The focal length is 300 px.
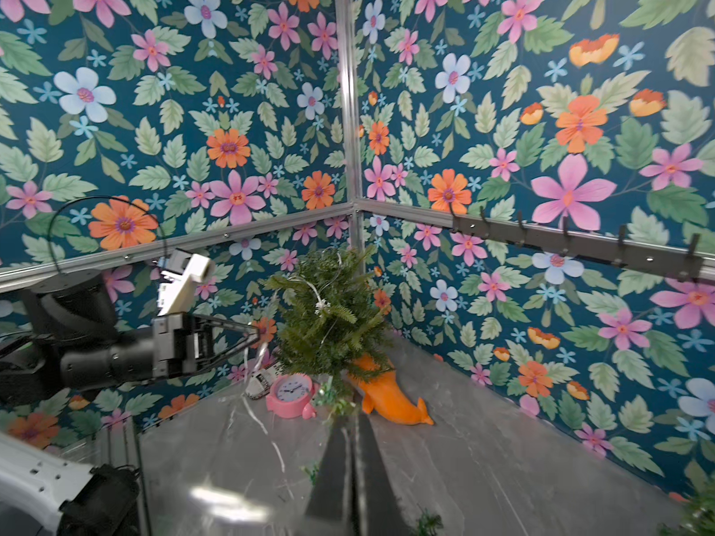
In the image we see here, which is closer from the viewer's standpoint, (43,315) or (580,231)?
(43,315)

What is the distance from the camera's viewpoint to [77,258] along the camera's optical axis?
578mm

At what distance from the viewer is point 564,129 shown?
0.536 meters

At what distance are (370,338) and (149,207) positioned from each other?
560 mm

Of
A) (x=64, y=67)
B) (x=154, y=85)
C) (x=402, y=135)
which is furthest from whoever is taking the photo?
(x=402, y=135)

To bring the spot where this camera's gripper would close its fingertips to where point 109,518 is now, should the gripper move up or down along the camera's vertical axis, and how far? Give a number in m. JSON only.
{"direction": "down", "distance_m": 0.292}

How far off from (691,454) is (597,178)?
0.457 meters

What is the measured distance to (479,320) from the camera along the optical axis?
78.1 cm

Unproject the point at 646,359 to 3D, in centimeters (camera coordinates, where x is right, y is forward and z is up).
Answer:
(49.8, 54.7, -14.8)

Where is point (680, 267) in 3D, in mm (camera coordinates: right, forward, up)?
(466, 456, 1)

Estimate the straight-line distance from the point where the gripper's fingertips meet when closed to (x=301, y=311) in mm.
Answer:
504

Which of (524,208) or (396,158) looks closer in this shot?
(524,208)

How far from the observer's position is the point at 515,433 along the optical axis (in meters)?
0.670

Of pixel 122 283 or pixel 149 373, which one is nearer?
pixel 149 373

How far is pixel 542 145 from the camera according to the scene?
1.862 feet

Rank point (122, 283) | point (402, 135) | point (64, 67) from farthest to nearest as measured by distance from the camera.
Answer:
point (402, 135), point (122, 283), point (64, 67)

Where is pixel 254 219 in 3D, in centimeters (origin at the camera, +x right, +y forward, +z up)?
(-28.3, 81.3, 12.6)

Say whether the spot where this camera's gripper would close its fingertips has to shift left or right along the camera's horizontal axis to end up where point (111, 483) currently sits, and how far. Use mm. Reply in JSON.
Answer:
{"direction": "left", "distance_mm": 376}

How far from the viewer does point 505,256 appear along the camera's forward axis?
68.5cm

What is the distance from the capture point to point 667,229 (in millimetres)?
475

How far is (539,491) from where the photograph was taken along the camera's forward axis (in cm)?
57.0

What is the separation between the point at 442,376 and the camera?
85.1cm

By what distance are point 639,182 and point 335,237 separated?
73.7 cm

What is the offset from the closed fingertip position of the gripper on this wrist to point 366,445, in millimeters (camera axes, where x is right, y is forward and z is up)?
(6, -15, 4)

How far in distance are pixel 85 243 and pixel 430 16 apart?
85.8cm

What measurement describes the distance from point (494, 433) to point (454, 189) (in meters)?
0.522

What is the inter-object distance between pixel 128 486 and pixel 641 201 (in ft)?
3.004
